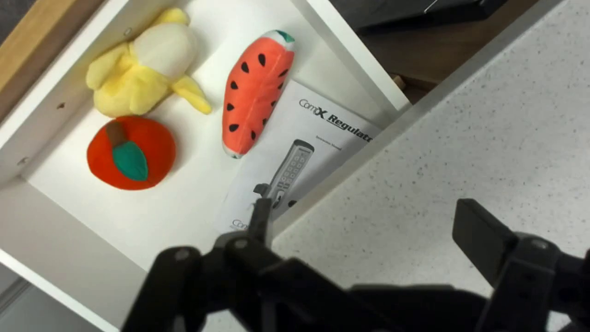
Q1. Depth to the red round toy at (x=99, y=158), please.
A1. 326 millimetres

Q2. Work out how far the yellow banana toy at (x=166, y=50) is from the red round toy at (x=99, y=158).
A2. 122 millimetres

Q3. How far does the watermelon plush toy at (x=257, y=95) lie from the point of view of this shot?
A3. 330 millimetres

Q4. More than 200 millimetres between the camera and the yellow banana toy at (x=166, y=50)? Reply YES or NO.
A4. YES

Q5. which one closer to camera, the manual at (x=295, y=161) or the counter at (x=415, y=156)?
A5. the counter

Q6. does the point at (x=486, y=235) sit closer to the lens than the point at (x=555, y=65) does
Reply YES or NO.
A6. YES

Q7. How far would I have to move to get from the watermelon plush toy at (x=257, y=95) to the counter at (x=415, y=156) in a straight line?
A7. 165 millimetres

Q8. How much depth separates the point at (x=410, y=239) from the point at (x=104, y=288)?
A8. 129 millimetres

